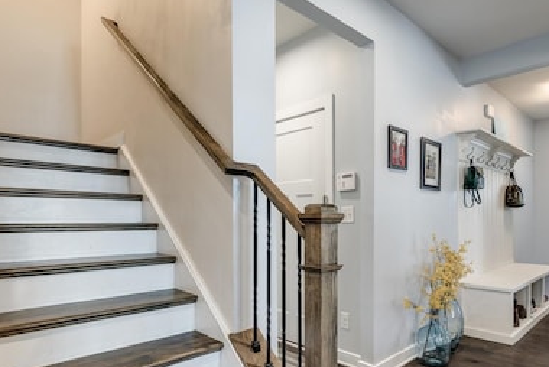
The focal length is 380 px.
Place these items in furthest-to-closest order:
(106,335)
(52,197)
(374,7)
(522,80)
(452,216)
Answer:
(522,80), (452,216), (374,7), (52,197), (106,335)

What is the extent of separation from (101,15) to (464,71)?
3106 mm

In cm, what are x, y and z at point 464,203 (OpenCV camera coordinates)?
(182, 18, 339)

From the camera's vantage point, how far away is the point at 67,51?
12.2 ft

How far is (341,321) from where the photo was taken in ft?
8.65

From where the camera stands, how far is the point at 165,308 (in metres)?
1.76

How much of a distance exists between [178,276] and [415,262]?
173 centimetres

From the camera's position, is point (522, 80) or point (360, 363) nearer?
point (360, 363)

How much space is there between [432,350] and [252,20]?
2.46 meters

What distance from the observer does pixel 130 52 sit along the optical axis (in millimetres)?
2641

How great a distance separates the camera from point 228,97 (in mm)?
1835

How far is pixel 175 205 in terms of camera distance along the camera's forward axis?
85.3 inches

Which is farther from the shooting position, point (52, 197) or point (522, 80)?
point (522, 80)

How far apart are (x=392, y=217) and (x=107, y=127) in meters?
2.20

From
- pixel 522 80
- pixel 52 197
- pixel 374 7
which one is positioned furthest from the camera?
pixel 522 80

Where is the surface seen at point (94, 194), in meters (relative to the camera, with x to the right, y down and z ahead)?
(-0.97, 0.08, 2.30)

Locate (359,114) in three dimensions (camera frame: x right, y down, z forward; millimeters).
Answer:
(602, -466, 2633)

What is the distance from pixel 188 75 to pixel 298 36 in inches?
59.4

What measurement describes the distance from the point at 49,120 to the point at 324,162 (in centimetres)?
234

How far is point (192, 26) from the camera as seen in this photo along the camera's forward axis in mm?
2143

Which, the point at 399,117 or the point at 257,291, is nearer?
the point at 257,291

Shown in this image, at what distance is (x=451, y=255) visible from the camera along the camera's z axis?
107 inches

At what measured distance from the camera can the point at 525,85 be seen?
4.08m
